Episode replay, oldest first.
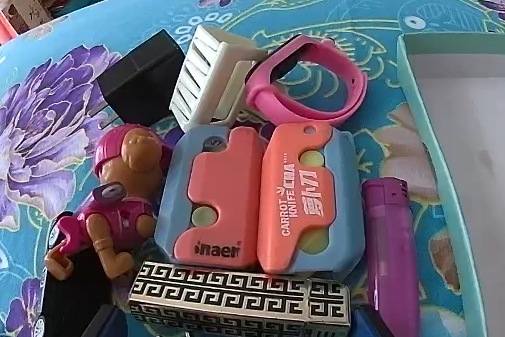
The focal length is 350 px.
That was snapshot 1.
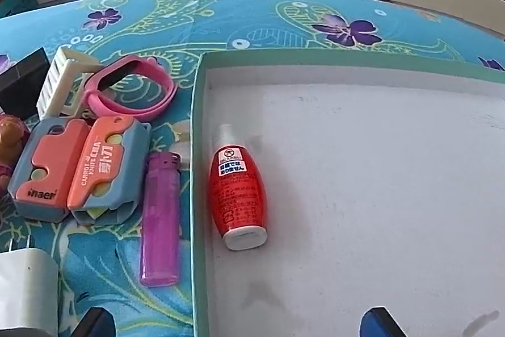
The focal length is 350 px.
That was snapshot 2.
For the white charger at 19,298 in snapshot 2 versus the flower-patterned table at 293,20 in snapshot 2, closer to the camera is the white charger.
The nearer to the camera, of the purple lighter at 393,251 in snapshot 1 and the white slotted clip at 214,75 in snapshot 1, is the purple lighter.
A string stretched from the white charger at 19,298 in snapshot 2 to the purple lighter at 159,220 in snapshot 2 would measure 0.08 m.
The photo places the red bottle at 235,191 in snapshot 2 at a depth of 0.17 m.
